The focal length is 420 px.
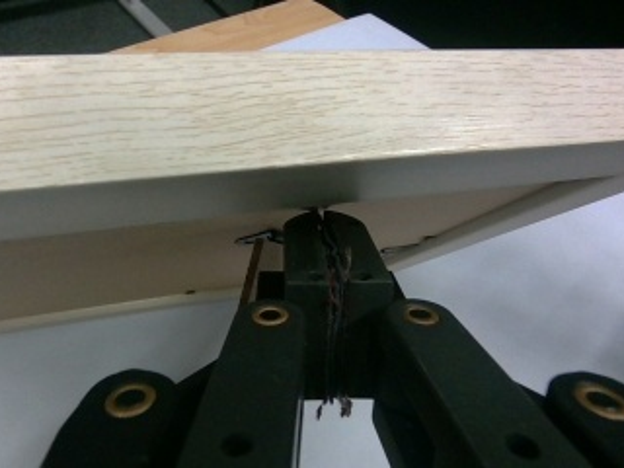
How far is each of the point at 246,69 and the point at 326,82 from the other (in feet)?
0.058

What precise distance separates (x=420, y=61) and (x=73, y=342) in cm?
21.3

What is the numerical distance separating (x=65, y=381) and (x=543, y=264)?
30.9 cm

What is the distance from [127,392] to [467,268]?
0.881 ft

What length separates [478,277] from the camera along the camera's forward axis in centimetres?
29.0

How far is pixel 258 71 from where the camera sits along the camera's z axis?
3.42 inches

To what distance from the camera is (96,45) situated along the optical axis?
143.6 centimetres

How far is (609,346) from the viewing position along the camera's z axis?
0.276 metres

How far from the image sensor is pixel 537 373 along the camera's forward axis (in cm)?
25.5

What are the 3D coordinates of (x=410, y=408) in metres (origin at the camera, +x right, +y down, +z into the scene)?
(0.016, 0.028, 0.069)

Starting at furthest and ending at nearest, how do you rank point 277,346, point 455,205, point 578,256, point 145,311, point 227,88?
point 578,256 → point 145,311 → point 455,205 → point 227,88 → point 277,346

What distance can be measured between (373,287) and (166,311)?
18.5cm

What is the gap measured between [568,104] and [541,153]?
0.016 meters

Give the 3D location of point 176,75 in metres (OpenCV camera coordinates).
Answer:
(-0.028, -0.033, 0.085)

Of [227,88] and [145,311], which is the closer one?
[227,88]

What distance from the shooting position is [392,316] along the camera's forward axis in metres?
0.074

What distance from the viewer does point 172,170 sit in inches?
3.05

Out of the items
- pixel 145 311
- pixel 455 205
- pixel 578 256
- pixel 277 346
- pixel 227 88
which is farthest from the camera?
pixel 578 256

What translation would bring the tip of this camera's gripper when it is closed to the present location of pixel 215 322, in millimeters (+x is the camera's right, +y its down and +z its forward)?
(-56, 43, 123)

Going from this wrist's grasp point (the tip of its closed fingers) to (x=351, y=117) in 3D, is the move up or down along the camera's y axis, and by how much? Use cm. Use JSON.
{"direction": "up", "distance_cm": 3.2}

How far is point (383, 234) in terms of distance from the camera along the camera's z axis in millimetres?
199

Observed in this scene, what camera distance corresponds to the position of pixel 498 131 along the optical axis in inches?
3.96

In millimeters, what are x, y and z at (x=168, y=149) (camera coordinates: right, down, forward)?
(-27, -16, 79)

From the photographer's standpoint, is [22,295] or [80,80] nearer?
[80,80]

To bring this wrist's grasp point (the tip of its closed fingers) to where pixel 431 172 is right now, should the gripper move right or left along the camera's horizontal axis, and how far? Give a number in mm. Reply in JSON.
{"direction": "right", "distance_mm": 27}

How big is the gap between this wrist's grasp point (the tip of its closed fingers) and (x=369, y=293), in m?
0.035
